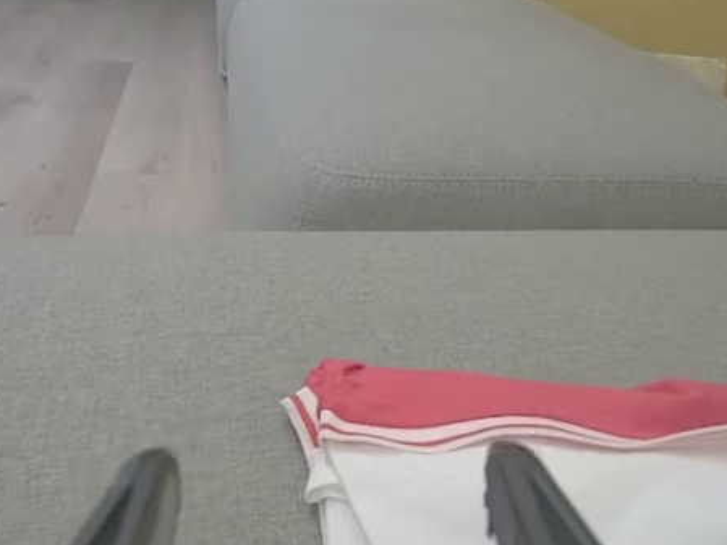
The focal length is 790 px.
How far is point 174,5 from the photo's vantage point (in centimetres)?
325.2

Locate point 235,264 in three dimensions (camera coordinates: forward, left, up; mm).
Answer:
(411, 66, 4)

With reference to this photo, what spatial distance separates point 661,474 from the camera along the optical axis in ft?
0.755

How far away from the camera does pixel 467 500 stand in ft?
0.759

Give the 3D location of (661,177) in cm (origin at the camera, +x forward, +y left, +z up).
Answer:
(72.0, -25.8, 8.1)

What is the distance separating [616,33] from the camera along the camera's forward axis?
1351 millimetres

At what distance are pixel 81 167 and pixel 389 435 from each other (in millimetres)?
1471

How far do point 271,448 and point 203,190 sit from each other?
1304 mm

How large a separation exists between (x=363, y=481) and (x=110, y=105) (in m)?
1.917

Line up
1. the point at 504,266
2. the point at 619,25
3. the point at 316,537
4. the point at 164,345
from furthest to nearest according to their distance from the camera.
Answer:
the point at 619,25 → the point at 504,266 → the point at 164,345 → the point at 316,537

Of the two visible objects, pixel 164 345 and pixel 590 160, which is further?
pixel 590 160

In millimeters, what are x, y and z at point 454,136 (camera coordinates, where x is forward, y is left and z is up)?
(724, -78, 116)

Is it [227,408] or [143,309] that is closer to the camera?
[227,408]

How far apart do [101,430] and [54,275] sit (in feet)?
0.471

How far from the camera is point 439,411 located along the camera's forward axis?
27.0 cm

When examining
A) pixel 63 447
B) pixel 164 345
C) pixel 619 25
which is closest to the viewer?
pixel 63 447

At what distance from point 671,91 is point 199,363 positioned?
2.427 feet

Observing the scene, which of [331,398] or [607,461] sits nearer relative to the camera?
[607,461]

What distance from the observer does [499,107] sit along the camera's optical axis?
778 mm

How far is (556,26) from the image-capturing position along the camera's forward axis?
3.906 feet

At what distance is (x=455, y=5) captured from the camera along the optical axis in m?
1.250

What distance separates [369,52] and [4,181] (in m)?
0.887

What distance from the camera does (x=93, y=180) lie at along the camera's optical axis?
1531 mm
